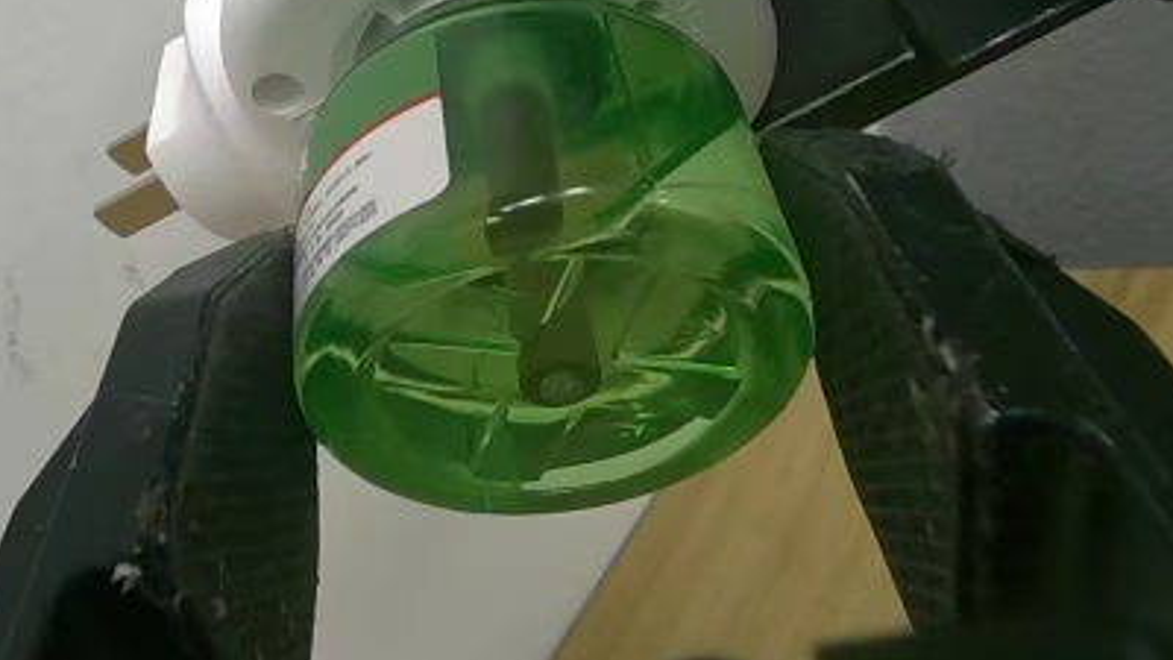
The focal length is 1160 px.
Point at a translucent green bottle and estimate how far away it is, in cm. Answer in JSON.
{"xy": [552, 300], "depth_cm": 8.8}
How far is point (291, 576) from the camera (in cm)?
8.4
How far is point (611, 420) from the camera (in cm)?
9.4
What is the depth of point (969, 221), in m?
0.081
